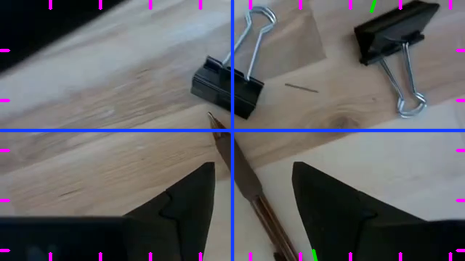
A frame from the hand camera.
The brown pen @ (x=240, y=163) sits two centimetres from the gripper's fingertips.
